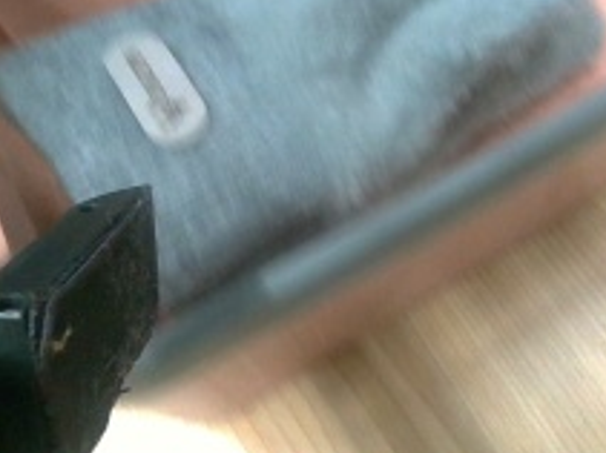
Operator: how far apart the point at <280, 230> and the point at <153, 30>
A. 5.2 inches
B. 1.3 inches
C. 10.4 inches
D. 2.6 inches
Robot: D. 2.6 inches
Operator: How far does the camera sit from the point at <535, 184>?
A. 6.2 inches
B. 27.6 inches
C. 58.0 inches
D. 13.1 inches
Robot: A. 6.2 inches
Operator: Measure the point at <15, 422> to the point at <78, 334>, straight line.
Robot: 0.4 inches
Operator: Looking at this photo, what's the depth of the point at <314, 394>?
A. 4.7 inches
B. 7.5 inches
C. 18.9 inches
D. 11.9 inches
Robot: B. 7.5 inches
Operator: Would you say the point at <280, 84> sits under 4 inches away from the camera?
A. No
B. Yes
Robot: A. No
